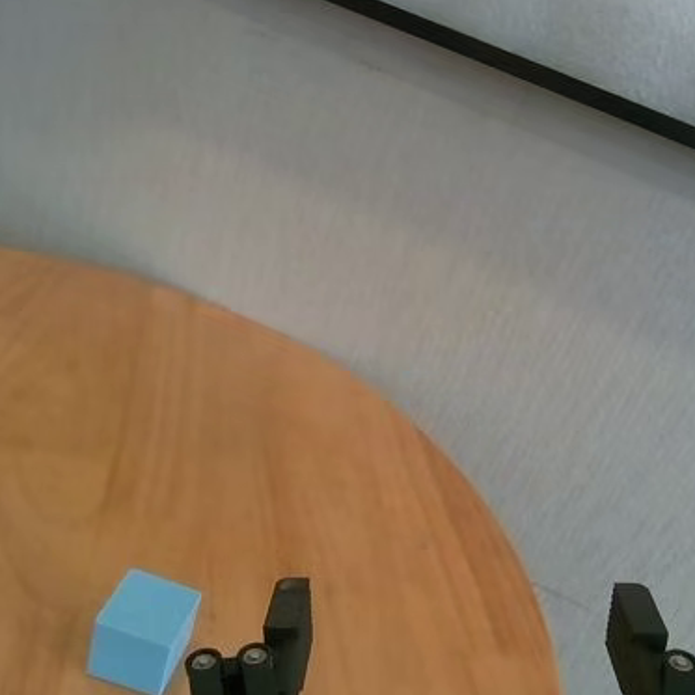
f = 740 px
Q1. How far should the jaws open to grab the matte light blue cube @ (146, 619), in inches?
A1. 1.3 inches

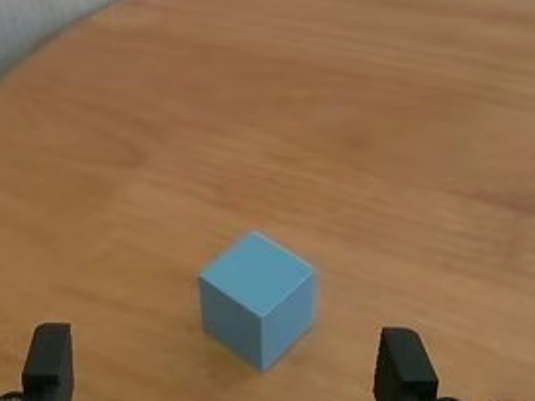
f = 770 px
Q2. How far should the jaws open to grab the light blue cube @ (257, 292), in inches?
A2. 1.6 inches

